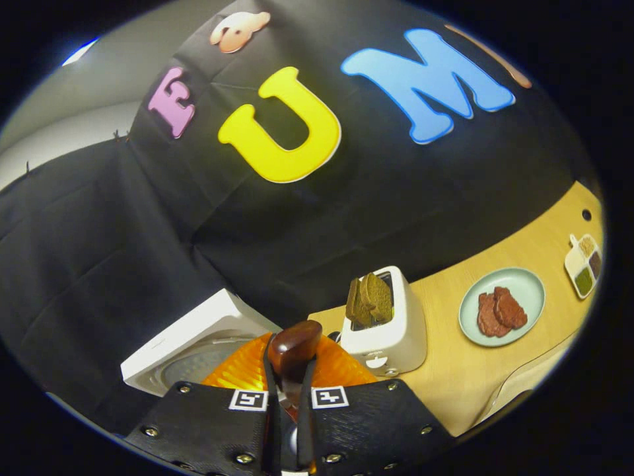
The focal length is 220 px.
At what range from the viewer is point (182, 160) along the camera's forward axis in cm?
55.0

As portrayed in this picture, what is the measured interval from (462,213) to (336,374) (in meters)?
0.486

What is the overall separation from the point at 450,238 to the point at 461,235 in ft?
0.115

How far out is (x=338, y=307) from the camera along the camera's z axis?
2.117 ft

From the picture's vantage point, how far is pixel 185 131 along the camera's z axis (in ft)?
1.627

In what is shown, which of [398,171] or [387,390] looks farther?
[398,171]

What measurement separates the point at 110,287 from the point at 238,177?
32.59 inches

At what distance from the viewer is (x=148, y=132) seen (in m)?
0.528

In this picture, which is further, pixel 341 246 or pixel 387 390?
pixel 341 246

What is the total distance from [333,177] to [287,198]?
13.2 cm

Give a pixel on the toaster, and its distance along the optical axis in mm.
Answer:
(387, 327), 305 mm

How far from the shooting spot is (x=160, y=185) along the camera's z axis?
620mm

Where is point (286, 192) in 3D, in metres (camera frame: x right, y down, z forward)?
(-0.074, -0.129, 0.508)

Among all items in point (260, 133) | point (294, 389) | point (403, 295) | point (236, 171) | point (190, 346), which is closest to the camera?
point (294, 389)

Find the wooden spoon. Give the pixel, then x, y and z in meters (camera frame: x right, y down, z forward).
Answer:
[294,350], at (-0.009, 0.063, 0.090)

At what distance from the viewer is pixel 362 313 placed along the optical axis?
13.49 inches

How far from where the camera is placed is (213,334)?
0.154m

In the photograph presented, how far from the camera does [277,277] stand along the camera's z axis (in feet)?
2.155

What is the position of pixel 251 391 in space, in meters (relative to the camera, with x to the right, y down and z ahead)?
(-0.023, 0.070, 0.060)
